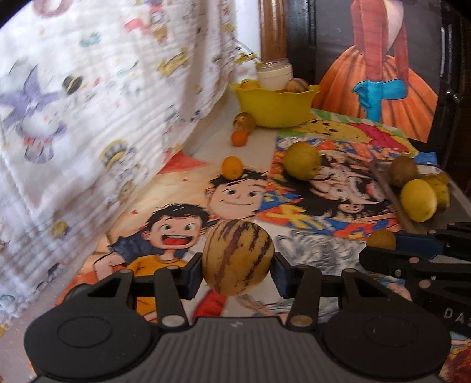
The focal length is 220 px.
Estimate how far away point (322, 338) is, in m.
0.049
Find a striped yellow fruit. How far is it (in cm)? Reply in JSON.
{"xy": [238, 257], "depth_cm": 12.5}
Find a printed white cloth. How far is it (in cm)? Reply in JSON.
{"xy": [88, 103], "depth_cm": 12.4}
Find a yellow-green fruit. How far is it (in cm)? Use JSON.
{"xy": [301, 160], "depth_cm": 28.0}
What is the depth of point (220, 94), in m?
0.403
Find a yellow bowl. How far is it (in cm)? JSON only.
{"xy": [275, 107], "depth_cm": 42.0}
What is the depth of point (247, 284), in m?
0.129
